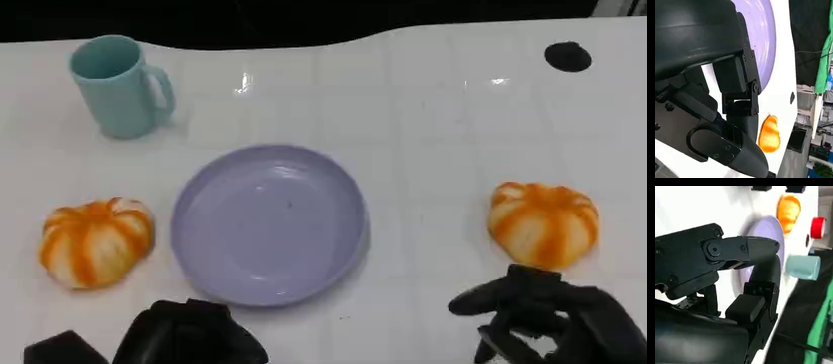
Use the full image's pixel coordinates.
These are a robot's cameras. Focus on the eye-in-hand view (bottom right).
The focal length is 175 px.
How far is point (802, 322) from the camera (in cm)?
95.0
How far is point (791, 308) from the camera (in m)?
1.019
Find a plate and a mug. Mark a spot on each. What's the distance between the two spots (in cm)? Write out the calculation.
Plate: at (768, 227), depth ≈ 38.5 cm
Mug: at (802, 267), depth ≈ 54.7 cm
Offset across the image ≈ 13.9 cm
Depth offset = 54.7 − 38.5 = 16.2 cm
Straight-line distance = √(offset across the image² + depth offset²) = √(13.9² + 16.2²) = 21.3 cm
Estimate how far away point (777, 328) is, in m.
0.973
